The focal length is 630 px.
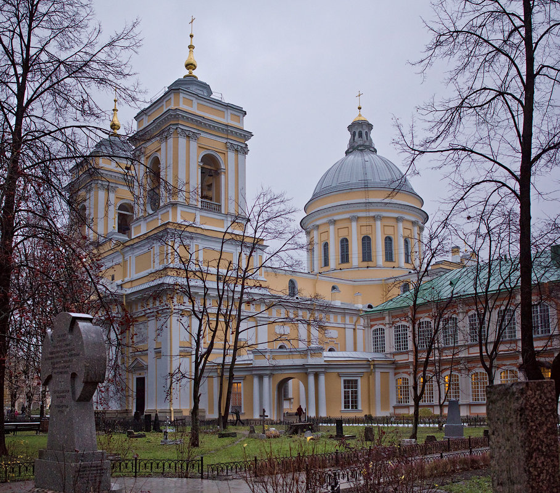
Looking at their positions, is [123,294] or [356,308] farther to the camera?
[356,308]

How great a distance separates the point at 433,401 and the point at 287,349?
388 inches

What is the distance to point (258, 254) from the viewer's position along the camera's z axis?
4288 centimetres

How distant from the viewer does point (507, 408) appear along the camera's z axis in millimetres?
6012

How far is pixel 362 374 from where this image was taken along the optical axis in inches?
1594

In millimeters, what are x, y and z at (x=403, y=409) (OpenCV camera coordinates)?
(8032, 10649, 41188)

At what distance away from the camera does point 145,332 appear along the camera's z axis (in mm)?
41094

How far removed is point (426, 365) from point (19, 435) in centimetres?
1856

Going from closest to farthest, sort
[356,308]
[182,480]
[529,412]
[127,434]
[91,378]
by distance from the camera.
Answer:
1. [529,412]
2. [91,378]
3. [182,480]
4. [127,434]
5. [356,308]

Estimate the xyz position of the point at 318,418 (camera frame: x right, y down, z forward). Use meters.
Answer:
(2.08, 9.26, 34.03)

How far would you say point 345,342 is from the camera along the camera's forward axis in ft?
166

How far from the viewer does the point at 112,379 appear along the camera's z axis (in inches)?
669

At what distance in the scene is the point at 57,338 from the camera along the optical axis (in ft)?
35.7

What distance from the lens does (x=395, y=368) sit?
42.5 meters

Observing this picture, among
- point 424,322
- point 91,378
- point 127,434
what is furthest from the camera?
point 424,322

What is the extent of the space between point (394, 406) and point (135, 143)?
30.8 m

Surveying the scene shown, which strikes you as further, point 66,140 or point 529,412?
point 66,140

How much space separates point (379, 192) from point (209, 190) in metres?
20.4

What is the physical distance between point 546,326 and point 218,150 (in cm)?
2287

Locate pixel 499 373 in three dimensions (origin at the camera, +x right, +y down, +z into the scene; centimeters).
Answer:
(1270, 737, 3653)

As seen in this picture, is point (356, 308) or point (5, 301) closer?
point (5, 301)

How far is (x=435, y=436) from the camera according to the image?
21.8m

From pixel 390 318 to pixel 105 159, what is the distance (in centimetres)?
2527
